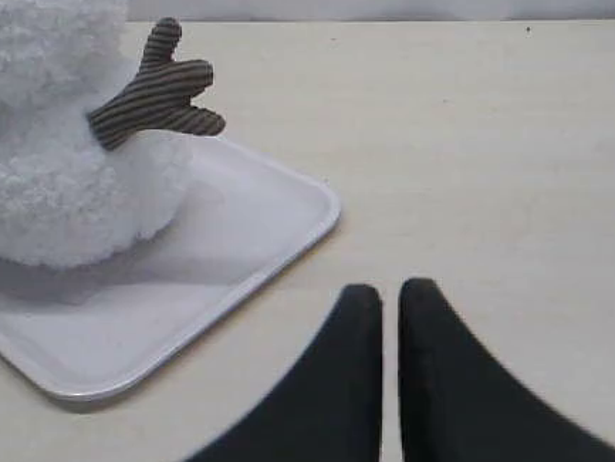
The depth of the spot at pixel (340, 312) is 4 inches.
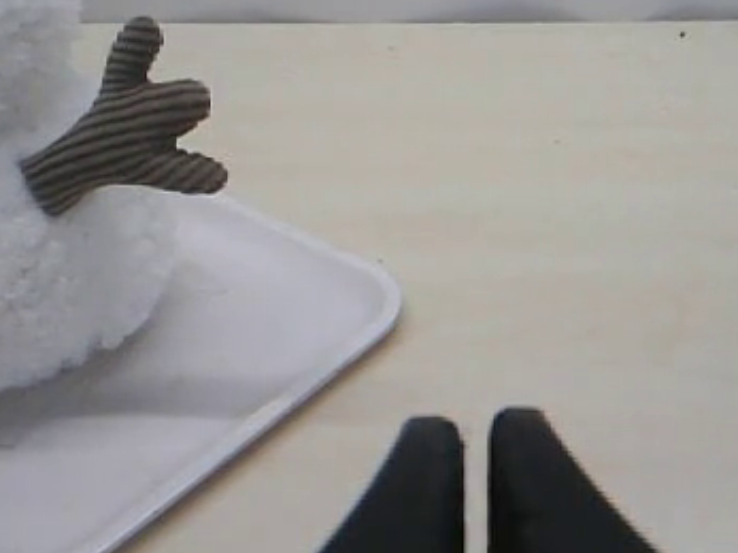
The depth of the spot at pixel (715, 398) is 15 inches.
